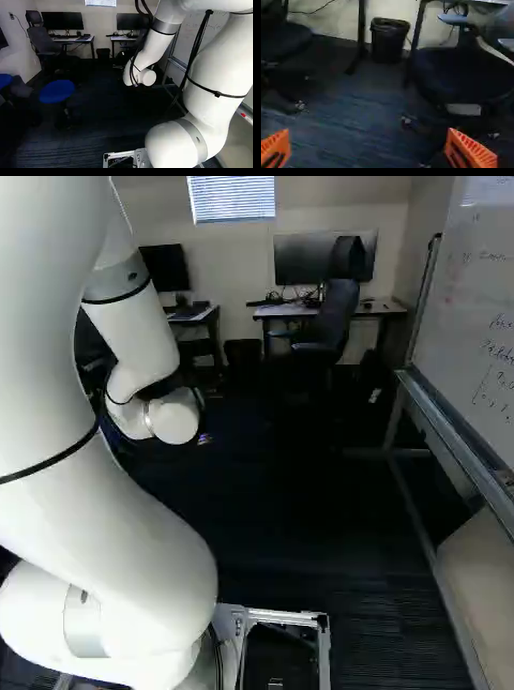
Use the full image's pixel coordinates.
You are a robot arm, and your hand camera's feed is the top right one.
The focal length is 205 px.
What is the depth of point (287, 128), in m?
1.347
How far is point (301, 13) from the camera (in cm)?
245.1
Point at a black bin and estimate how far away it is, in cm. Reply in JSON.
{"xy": [389, 41], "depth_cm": 203.2}
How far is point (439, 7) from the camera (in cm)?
193.8
